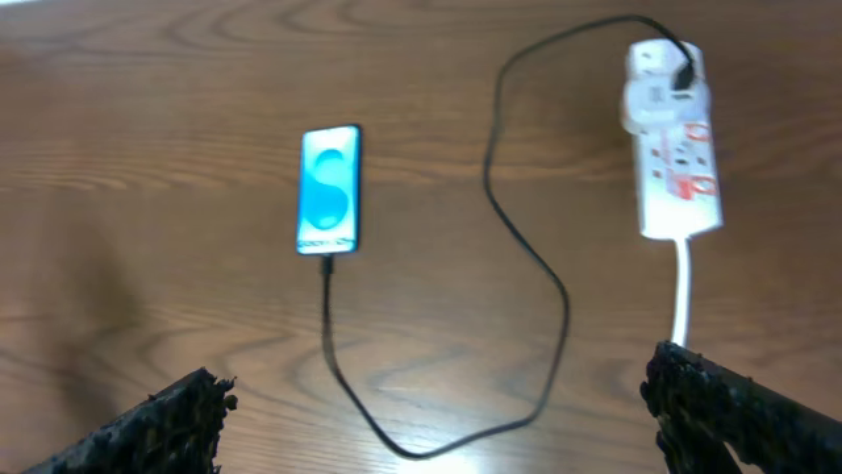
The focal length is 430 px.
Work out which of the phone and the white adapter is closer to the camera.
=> The white adapter, it seems.
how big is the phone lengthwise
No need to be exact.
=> That's around 0.15 meters.
